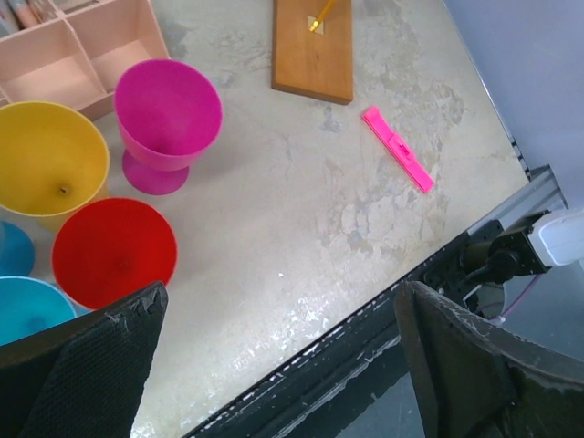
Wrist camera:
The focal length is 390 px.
the yellow goblet @ (x=37, y=157) forward separation from fingertips along the gripper's axis: 6.9 inches.
the yellow goblet @ (x=37, y=157) horizontal offset from tool tip: 8.6 inches left.
